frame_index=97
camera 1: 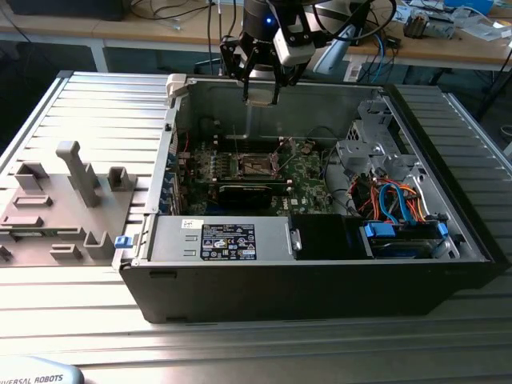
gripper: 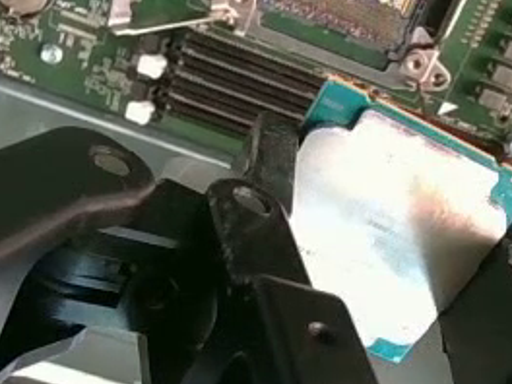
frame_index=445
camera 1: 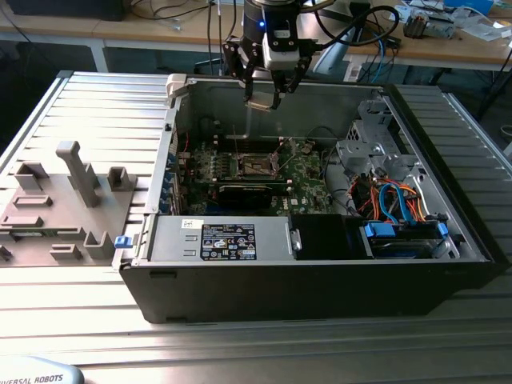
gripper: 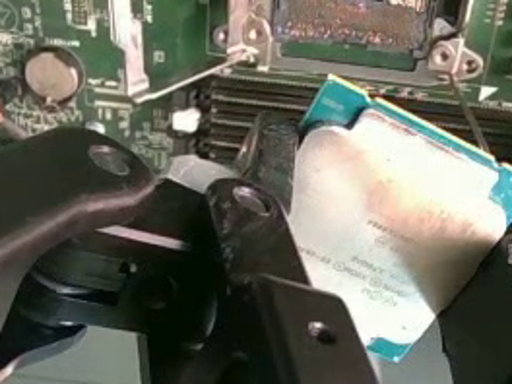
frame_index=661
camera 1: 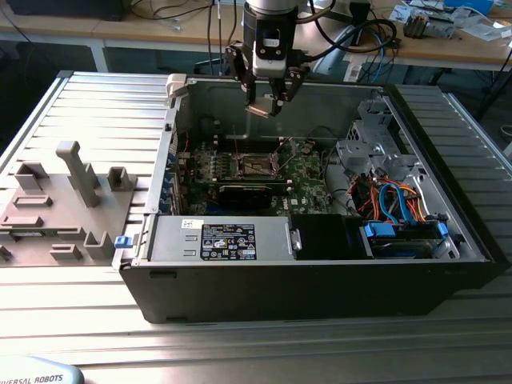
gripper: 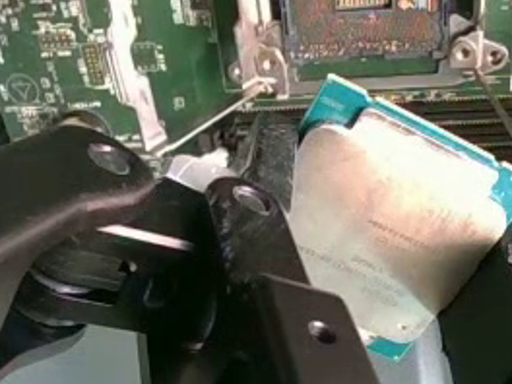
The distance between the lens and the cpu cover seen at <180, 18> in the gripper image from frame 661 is 286 mm.
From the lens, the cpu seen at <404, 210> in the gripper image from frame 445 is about 134 mm away.
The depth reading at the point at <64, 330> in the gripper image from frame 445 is 111 mm.
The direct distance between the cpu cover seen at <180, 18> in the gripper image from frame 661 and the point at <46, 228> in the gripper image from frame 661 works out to 204 mm.
